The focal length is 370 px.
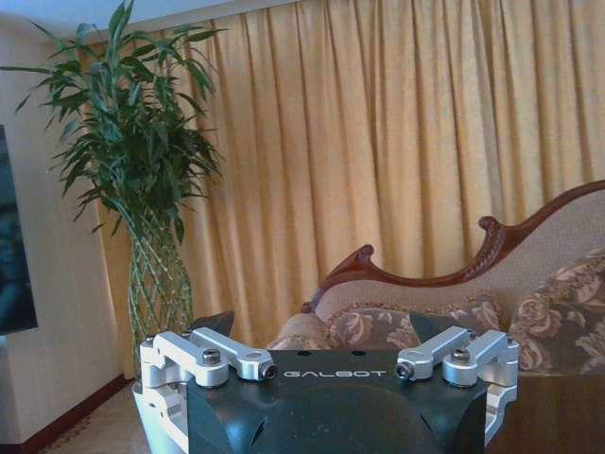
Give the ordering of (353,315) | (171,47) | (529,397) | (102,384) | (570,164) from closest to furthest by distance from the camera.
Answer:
(529,397) < (353,315) < (171,47) < (570,164) < (102,384)

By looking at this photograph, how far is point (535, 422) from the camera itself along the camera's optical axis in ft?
1.529

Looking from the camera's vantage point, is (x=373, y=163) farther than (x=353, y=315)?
Yes

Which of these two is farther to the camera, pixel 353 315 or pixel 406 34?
pixel 406 34

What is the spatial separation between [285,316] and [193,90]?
1564mm

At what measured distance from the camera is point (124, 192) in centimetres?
168.6

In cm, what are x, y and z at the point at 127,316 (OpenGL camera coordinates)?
(-121.1, -57.3, -251.9)

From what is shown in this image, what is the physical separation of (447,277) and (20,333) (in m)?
2.191

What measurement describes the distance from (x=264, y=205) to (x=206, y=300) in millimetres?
735

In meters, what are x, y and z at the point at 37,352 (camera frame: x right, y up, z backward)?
(-1.465, -0.657, -2.017)

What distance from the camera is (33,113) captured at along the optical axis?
2145 mm

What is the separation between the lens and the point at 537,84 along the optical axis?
2.090 metres

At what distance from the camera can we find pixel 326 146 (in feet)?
7.521

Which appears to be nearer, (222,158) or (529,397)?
(529,397)

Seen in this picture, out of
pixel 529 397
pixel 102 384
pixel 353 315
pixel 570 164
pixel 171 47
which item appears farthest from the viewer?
pixel 102 384

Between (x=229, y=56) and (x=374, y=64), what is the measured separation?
0.908 metres

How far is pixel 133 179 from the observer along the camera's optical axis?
165.7 cm

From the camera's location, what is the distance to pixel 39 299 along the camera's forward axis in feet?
6.715

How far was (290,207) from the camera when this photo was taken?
2.352m

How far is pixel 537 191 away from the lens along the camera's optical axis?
2124 mm

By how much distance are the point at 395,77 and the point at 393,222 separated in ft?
2.841

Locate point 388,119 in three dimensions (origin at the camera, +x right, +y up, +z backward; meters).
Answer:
(0.498, 0.675, -2.229)

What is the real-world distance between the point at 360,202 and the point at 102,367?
2.009 metres
